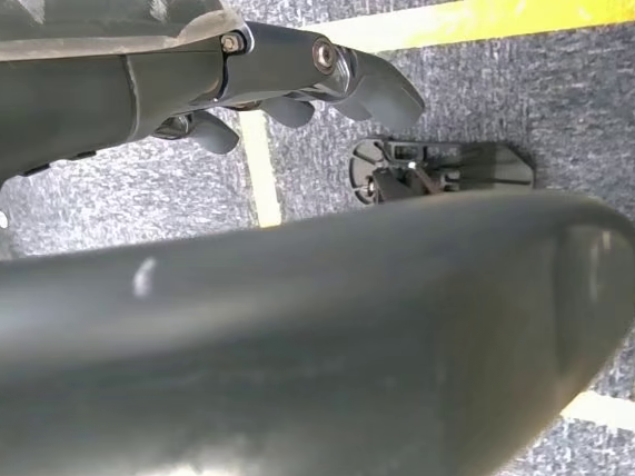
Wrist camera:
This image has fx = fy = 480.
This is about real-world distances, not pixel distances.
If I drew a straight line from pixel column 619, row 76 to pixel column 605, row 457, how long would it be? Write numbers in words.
Fifty-one centimetres.
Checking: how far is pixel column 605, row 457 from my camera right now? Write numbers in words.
Sixty-nine centimetres.
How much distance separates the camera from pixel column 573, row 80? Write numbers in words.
Fifty-four centimetres.
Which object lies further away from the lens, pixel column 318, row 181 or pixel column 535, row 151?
Pixel column 318, row 181.
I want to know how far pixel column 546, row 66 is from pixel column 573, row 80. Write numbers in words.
Three centimetres.
